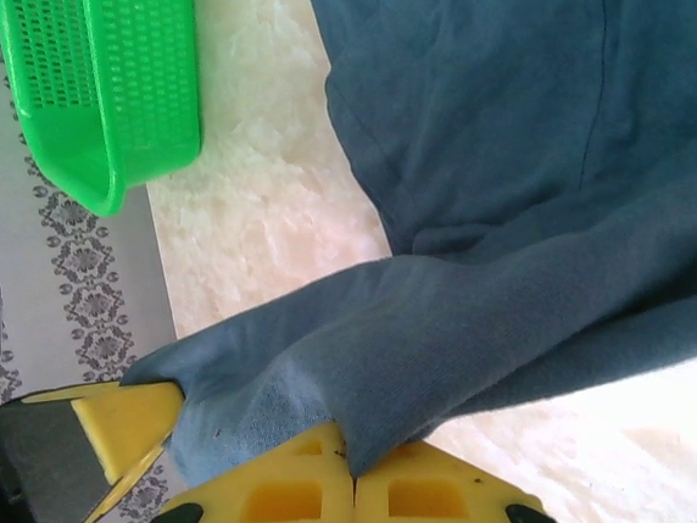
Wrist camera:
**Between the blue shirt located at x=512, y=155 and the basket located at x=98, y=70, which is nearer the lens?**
The blue shirt.

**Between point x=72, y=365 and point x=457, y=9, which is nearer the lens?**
Point x=457, y=9.

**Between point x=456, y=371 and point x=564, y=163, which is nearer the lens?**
Point x=456, y=371.

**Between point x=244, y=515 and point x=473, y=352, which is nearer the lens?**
Point x=244, y=515.

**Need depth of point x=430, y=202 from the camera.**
27.2 centimetres.

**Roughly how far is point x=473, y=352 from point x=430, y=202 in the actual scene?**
19.0 centimetres.

